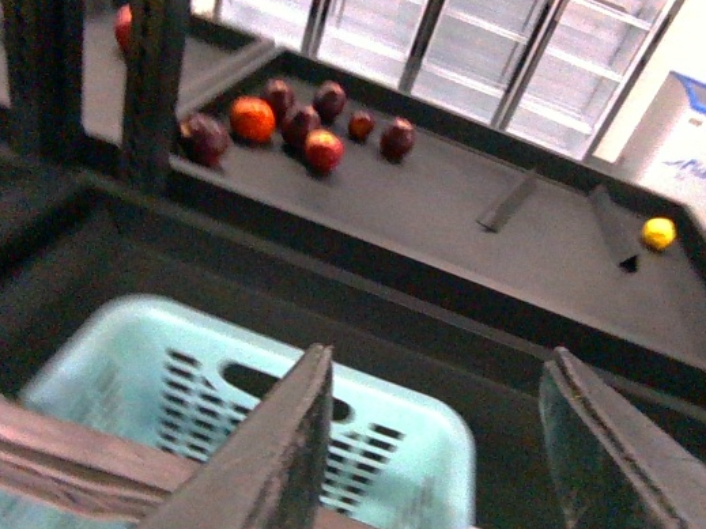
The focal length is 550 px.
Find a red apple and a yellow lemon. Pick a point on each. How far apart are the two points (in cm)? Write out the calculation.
Red apple: at (325, 148), depth ~ 106.7 cm
Yellow lemon: at (657, 233), depth ~ 129.4 cm
Offset across the image ~ 78.3 cm
Depth offset = 129.4 - 106.7 = 22.7 cm
Total distance = sqrt(offset across the image**2 + depth offset**2) = sqrt(78.3**2 + 22.7**2) = 81.5 cm
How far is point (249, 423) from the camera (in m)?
0.074
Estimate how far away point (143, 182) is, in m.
0.735
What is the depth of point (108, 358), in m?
0.388
